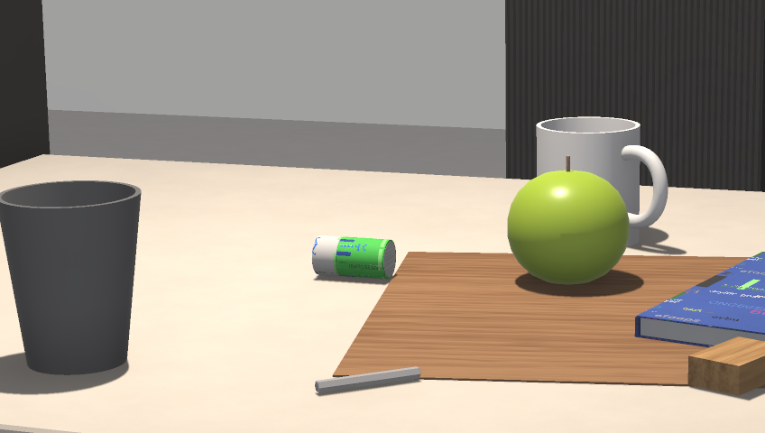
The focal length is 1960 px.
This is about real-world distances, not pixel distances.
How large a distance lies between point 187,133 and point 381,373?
194.12 inches

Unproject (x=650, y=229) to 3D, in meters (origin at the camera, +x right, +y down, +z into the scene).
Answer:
(0.195, 0.009, 1.422)

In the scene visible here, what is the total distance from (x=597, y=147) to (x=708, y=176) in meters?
1.361

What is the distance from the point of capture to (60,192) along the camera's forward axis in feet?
3.684

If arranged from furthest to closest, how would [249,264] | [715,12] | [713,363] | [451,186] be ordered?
[715,12] → [451,186] → [249,264] → [713,363]

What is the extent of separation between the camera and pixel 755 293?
3.852 ft

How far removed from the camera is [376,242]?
127.5 centimetres

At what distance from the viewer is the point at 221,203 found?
1.544 meters

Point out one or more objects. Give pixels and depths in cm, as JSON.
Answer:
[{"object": "cup", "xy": [72, 271], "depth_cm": 106.1}, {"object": "block", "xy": [729, 366], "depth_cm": 101.8}]

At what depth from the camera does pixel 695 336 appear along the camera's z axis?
1113 millimetres

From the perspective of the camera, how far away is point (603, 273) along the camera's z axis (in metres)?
1.247

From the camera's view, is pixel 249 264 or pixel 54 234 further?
pixel 249 264

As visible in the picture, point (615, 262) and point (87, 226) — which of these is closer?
point (87, 226)

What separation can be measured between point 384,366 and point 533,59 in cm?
168.7

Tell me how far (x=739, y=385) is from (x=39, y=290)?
37.8 cm

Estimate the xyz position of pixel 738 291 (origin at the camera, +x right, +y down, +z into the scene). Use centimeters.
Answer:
(21.4, 4.5, 117.9)

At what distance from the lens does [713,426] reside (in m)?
0.972

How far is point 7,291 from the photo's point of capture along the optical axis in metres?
1.271
